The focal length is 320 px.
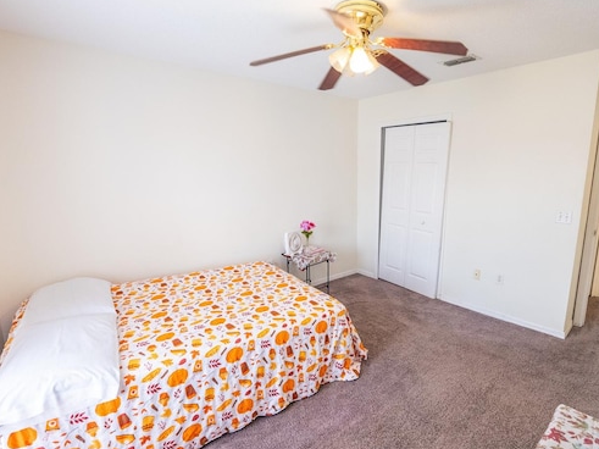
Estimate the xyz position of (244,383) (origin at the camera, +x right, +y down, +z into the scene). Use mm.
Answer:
(-309, 930, 1915)

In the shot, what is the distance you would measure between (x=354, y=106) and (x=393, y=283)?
229 cm

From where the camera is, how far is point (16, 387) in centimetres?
149

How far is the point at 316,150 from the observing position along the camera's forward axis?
3798mm

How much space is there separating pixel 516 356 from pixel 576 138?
1783mm

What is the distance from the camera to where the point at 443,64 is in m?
2.60

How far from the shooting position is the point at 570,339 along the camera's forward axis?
2.56 m

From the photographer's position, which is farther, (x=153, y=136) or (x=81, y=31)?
(x=153, y=136)

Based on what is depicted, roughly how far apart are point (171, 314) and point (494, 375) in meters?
2.31

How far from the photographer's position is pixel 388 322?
3050 mm

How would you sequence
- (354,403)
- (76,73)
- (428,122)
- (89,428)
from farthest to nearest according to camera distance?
(428,122)
(76,73)
(354,403)
(89,428)

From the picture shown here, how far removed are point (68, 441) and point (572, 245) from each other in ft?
11.4

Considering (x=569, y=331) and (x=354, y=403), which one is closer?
(x=354, y=403)

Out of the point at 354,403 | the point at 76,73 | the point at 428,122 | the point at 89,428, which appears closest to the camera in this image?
the point at 89,428

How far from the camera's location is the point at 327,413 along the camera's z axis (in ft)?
6.53

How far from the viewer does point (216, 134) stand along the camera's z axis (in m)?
3.12

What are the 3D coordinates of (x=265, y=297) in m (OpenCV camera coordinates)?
(-0.24, 0.55, 2.47)

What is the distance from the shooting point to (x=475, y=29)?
1.96 meters

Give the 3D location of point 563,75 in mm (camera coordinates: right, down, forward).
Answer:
(2069, -1170, 2373)

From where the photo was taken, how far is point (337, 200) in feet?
13.4

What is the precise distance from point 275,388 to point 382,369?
2.79 ft

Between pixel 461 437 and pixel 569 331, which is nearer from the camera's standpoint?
pixel 461 437

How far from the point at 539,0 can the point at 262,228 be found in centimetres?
280
